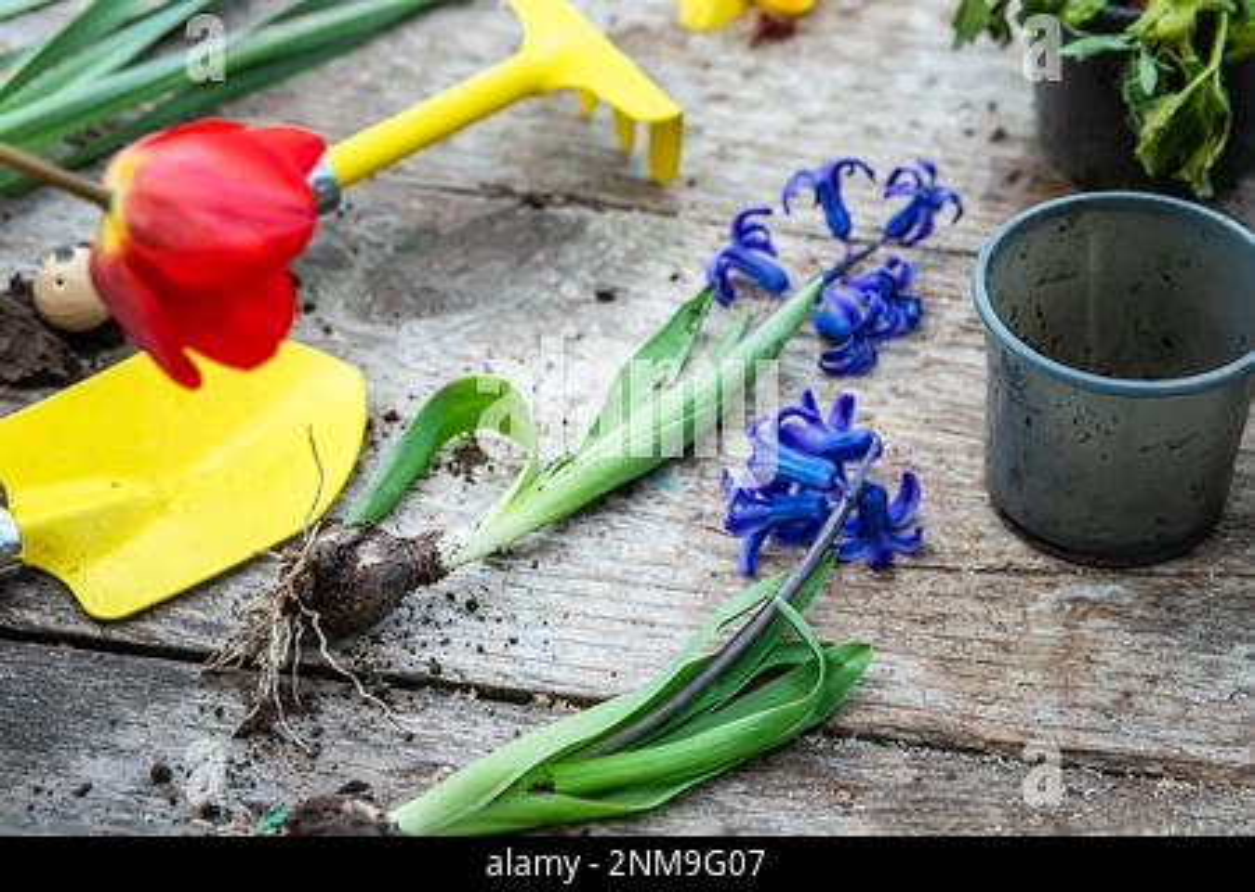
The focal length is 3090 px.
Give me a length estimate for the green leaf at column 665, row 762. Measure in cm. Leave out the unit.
14.5
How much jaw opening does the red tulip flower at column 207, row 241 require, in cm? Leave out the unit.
5.1
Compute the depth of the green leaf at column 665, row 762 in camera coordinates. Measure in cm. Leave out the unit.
90.8
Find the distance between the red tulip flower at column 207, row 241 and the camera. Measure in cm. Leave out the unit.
80.5
